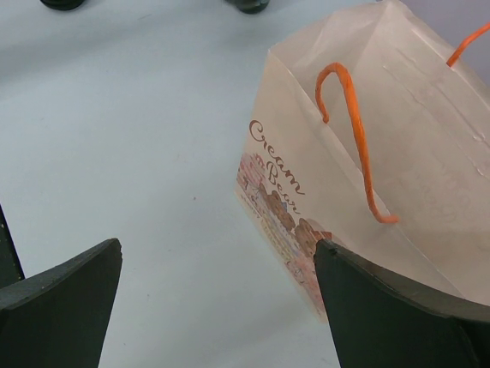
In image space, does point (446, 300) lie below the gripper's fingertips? Yes
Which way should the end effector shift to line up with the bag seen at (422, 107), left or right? Right
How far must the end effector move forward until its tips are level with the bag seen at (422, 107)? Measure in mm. 160 millimeters
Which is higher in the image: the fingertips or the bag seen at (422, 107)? The bag seen at (422, 107)
